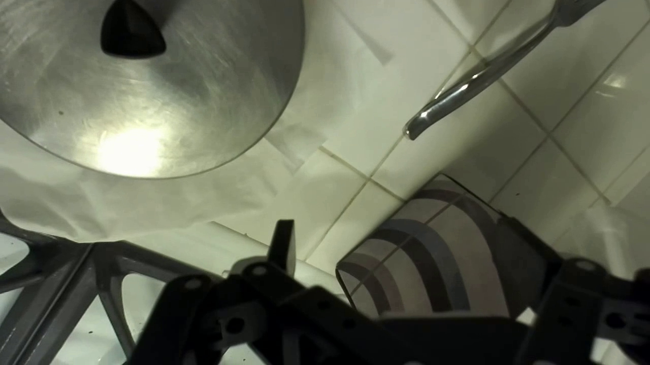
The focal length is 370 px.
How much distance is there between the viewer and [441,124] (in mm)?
270

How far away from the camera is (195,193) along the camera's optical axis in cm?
23.6

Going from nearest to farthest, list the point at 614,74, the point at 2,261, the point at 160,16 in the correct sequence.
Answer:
1. the point at 160,16
2. the point at 2,261
3. the point at 614,74

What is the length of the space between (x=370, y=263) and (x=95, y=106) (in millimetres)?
193

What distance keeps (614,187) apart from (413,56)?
0.880 feet

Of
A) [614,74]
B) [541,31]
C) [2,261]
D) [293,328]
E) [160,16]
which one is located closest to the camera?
[293,328]

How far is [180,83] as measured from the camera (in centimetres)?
18.5

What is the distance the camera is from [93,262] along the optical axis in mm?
236

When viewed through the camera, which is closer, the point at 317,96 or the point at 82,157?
the point at 82,157

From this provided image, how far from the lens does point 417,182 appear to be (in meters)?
0.287

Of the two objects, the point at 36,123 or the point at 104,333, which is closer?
the point at 36,123

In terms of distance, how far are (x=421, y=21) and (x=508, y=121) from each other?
112 millimetres

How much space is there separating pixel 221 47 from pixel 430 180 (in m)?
0.181

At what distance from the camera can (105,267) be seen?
238 millimetres

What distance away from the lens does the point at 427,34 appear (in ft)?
0.777

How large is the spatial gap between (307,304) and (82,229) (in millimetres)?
179

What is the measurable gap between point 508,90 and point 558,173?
0.356 feet

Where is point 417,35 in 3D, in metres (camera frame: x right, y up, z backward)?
(0.057, 0.095, -0.235)

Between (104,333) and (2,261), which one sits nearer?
(2,261)

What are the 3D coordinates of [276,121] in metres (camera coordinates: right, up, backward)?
(-0.029, 0.036, -0.212)

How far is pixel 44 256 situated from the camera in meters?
0.224

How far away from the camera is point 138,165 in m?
0.198

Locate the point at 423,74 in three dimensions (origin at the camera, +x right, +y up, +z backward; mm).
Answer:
(64, 74, -249)
